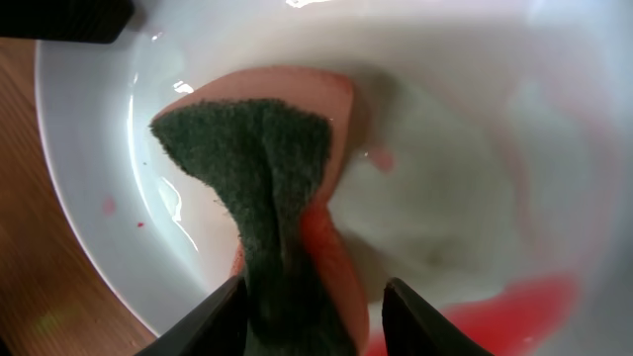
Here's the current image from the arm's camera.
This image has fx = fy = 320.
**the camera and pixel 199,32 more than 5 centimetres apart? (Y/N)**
Y

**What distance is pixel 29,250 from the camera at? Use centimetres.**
28.7 centimetres

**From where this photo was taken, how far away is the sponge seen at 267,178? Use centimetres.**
7.7 centimetres

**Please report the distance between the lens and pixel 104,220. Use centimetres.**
11.9 centimetres

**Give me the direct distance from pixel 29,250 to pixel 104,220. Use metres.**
0.250 metres

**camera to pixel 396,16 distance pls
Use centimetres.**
8.4 centimetres

